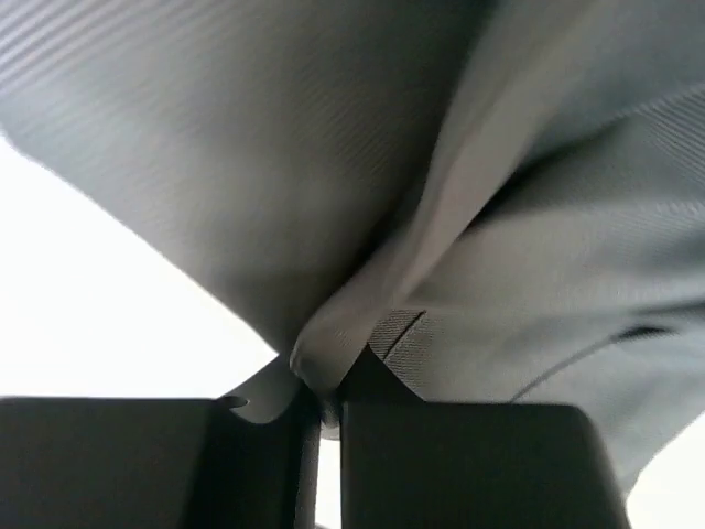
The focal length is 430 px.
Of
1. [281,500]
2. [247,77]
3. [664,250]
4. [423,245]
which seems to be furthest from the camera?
[664,250]

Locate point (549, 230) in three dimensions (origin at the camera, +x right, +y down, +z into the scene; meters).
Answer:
(0.054, -0.011, 0.118)

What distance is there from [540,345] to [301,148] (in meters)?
0.111

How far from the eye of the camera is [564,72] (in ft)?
0.300

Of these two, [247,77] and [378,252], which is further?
[378,252]

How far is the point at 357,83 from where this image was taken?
86 mm

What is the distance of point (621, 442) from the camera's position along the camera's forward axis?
7.53 inches

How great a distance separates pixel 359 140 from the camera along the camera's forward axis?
9.3cm

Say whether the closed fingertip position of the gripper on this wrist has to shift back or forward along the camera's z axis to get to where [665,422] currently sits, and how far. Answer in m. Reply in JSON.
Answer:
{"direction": "forward", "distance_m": 0.035}

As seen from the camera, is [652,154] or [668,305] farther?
[668,305]

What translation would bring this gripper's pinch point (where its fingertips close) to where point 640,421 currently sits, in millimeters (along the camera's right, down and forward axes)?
(130, 48, 34)

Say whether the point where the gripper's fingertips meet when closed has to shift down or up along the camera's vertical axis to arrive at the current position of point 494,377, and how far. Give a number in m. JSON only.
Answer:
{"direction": "down", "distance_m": 0.022}

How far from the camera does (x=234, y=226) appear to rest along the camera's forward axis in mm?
100

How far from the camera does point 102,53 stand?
0.076m

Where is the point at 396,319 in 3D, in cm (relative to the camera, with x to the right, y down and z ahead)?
(1.3, 1.4, 12.7)

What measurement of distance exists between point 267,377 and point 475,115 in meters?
0.070

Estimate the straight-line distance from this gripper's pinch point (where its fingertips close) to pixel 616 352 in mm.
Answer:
107

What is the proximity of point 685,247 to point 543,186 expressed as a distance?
0.172 feet

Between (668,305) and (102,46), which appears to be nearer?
(102,46)

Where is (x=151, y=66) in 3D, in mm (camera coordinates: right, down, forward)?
(-37, -38, 78)

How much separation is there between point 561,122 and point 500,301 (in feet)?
0.180

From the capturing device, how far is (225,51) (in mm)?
78

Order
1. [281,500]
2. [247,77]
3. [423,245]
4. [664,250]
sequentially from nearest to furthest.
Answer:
[281,500] < [247,77] < [423,245] < [664,250]

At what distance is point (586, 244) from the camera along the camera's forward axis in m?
0.122

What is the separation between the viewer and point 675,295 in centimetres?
14.0

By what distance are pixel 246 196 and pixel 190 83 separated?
2.5 centimetres

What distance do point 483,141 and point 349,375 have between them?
5.8 cm
